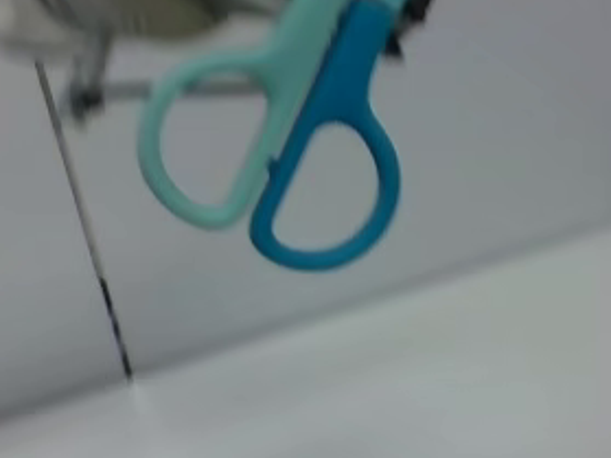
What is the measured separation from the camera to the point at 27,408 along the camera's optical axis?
87.9 cm

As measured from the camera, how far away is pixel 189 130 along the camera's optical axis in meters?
0.866

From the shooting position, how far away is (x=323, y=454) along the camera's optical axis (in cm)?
71.9

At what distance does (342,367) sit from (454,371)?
7.9 centimetres

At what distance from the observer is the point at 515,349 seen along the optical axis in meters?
0.794

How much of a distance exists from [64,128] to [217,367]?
185 millimetres

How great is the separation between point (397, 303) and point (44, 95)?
0.901ft

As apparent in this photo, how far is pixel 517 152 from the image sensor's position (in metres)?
0.928

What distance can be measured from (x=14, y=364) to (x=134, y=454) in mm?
140

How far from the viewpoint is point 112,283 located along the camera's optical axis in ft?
2.878

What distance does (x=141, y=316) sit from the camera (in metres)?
0.889

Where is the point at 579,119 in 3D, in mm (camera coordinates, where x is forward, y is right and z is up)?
(933, 193, 77)

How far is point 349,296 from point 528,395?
21.9cm

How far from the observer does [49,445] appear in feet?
2.676

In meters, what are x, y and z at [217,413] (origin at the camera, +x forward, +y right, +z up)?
(0.806, -0.053, -0.112)

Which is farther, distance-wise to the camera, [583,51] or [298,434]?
[583,51]

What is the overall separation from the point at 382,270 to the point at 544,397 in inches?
8.85

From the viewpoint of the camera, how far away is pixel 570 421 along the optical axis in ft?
2.263

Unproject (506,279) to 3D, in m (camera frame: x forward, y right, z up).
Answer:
(0.909, 0.139, -0.035)
